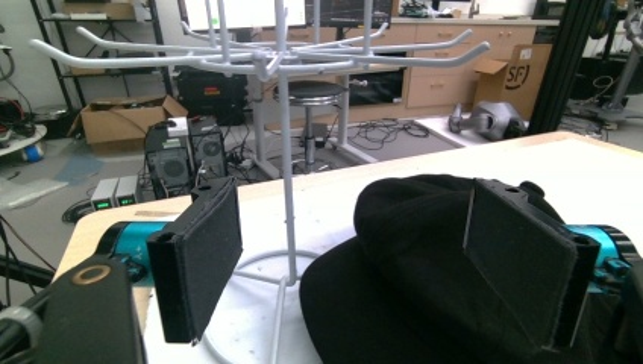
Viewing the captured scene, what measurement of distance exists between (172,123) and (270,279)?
1488 mm

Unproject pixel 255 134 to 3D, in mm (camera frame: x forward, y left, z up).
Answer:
(1918, 378, 272)

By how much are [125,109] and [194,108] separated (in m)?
0.610

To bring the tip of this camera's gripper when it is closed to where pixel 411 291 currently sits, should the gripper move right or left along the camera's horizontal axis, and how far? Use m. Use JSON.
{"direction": "right", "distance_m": 0.049}

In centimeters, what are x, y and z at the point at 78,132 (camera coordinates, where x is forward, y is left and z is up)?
(250.0, 186.0, 36.9)

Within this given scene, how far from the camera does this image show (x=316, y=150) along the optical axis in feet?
7.531

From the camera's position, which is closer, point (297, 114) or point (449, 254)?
point (449, 254)

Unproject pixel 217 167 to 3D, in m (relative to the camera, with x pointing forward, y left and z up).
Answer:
(1.714, 0.536, 0.069)

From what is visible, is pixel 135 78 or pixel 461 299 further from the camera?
pixel 135 78

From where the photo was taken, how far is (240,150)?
7.291ft

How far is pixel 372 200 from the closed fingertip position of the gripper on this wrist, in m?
0.161

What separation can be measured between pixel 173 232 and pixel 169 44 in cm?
312.2

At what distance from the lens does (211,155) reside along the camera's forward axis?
5.508 ft

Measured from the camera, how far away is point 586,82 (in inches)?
125.48

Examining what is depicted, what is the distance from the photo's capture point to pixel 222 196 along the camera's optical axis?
91 mm

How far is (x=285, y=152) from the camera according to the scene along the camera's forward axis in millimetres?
210

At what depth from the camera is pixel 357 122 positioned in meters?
2.967

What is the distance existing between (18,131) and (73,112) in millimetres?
420

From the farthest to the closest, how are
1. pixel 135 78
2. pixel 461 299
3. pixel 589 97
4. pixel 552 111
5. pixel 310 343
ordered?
1. pixel 589 97
2. pixel 135 78
3. pixel 552 111
4. pixel 310 343
5. pixel 461 299

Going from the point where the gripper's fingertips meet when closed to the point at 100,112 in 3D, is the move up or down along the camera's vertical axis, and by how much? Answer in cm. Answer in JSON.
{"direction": "up", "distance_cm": 45.0}

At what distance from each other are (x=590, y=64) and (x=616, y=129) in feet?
2.471

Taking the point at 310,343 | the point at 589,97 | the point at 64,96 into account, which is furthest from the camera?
the point at 589,97

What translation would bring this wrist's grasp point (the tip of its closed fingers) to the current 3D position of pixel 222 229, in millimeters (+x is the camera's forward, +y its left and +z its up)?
(-24, 37, -7)

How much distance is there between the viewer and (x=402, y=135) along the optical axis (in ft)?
8.792

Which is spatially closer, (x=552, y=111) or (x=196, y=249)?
(x=196, y=249)

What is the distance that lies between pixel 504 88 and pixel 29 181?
355.0cm

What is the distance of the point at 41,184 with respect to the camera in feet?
6.000
